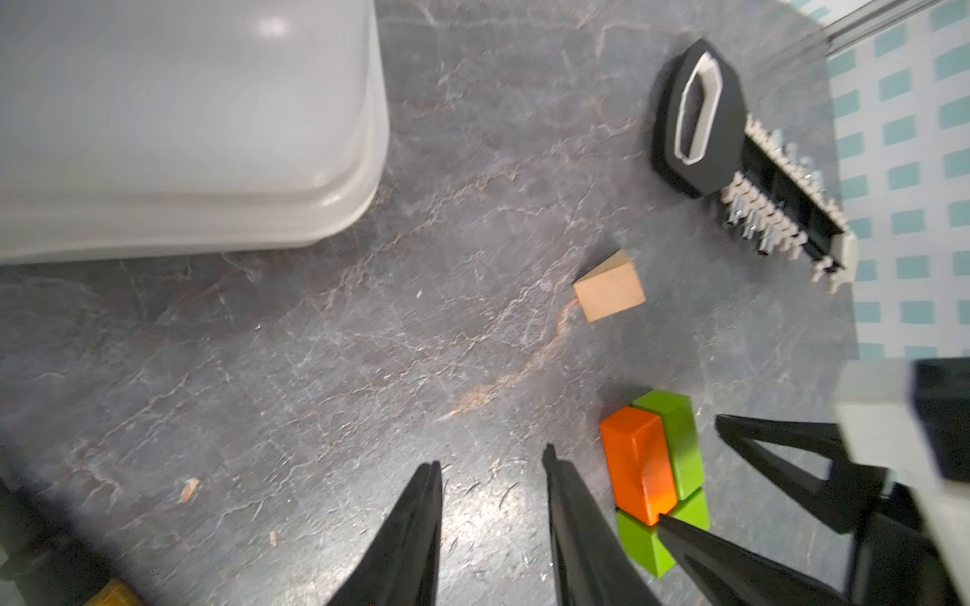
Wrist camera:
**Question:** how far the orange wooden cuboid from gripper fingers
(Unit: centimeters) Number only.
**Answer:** 16.0

